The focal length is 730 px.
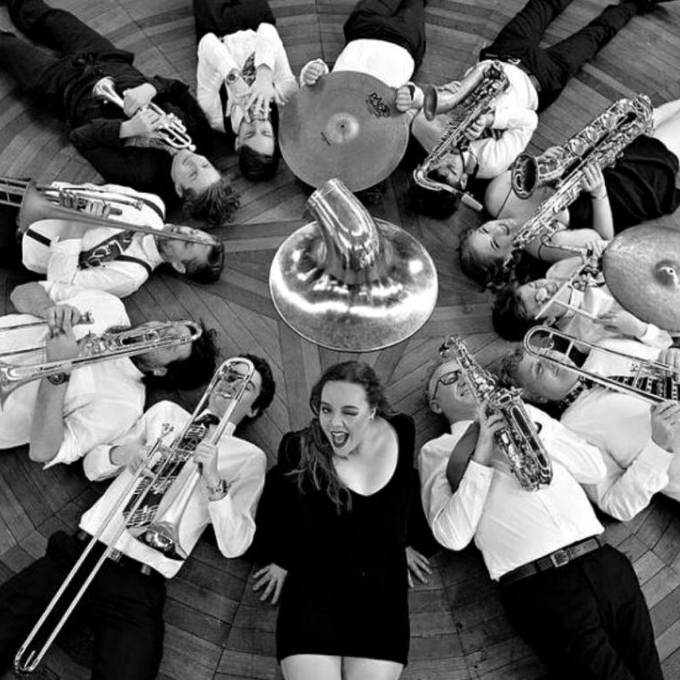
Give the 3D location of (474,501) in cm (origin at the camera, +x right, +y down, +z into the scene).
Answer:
(49, 59, 266)

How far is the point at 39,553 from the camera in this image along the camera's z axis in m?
2.97

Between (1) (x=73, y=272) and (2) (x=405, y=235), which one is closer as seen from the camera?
(2) (x=405, y=235)

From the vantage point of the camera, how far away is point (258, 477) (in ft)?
9.51

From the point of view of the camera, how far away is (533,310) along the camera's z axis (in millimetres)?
3195

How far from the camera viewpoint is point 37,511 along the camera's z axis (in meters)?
3.05

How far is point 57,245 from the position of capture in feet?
10.6

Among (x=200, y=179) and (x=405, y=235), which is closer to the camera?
(x=405, y=235)

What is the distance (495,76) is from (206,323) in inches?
68.6

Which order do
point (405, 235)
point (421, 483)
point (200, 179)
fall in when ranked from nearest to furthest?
point (405, 235), point (421, 483), point (200, 179)

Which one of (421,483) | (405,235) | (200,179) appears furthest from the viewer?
(200,179)

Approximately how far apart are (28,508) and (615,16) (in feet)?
13.2

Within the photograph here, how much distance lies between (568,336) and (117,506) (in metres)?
1.80

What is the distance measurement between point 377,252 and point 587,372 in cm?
110

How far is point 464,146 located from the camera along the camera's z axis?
3425 millimetres

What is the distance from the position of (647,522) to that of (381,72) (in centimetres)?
250

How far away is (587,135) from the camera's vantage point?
320cm

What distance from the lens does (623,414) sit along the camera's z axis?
2921 mm

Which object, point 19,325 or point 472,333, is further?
point 472,333

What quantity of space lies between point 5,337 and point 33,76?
1627 millimetres

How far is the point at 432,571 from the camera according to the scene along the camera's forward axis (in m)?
3.00

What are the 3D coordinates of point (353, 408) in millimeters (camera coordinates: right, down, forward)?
(47, 242, 2573)

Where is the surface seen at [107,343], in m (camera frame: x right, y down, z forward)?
(-0.88, 0.01, 2.79)
